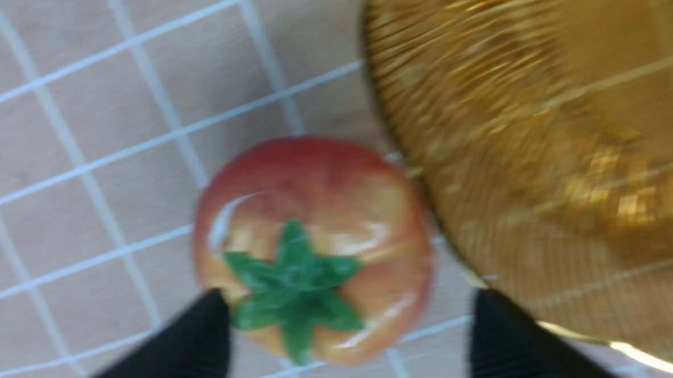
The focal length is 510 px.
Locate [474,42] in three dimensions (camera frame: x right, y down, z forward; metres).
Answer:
(0.049, -0.052, 0.183)

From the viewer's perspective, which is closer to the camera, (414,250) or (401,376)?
(414,250)

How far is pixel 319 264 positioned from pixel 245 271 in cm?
2.3

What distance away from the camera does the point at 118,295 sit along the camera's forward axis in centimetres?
22.9

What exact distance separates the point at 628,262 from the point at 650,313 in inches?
0.94

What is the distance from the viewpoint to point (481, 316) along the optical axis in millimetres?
106

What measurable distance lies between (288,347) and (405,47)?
0.105 metres

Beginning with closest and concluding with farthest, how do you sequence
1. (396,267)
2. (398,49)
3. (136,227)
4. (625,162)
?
1. (396,267)
2. (398,49)
3. (625,162)
4. (136,227)

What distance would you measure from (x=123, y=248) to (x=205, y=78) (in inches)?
3.26

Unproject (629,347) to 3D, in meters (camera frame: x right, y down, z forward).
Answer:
(0.119, 0.065, 0.208)

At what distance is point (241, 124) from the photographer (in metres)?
0.206

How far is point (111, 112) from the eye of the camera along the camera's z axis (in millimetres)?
210

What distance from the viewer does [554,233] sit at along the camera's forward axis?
20.0cm

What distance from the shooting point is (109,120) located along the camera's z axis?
21.1cm

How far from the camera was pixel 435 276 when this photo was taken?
0.212m

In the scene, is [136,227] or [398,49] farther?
[136,227]

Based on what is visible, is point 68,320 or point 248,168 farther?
point 68,320

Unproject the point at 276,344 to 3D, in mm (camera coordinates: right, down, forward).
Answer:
(-19, 50, 162)

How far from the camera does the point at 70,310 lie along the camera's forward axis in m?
0.233

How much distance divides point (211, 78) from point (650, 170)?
0.171 meters

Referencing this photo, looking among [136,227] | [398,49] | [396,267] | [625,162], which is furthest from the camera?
[136,227]

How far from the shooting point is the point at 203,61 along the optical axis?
202 millimetres

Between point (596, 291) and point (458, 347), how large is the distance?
0.197 ft
